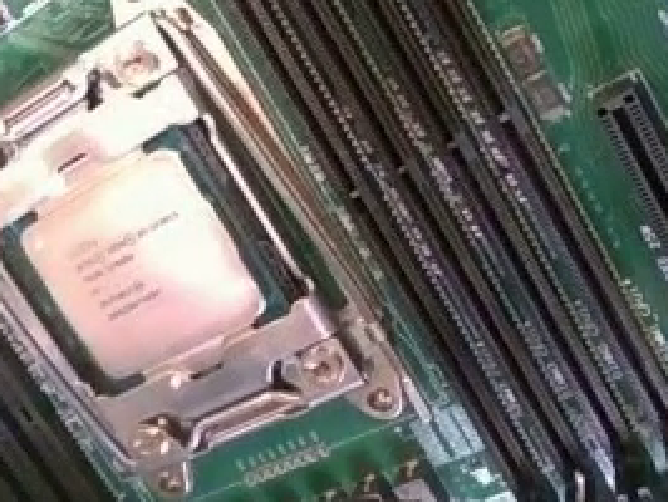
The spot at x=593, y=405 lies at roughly 18.7 cm from the camera.
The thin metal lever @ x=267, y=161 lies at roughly 18.6 cm from the camera.
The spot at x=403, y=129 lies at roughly 17.8 cm from the camera.
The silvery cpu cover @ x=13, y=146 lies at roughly 19.4 cm from the camera.
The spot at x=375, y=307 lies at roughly 19.2 cm from the camera.
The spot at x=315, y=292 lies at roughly 19.0 cm from the camera.
